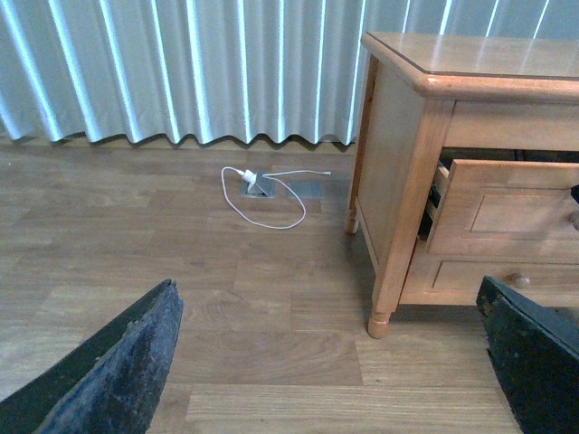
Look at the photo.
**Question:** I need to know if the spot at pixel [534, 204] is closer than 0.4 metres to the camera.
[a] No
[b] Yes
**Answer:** [a]

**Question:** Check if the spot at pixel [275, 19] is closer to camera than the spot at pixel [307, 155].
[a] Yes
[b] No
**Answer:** [a]

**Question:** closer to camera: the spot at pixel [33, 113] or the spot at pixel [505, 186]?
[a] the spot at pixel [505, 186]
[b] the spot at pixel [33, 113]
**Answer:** [a]

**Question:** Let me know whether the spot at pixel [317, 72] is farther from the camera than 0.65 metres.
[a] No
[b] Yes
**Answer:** [b]

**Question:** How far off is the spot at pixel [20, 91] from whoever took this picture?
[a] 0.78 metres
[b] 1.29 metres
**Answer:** [b]

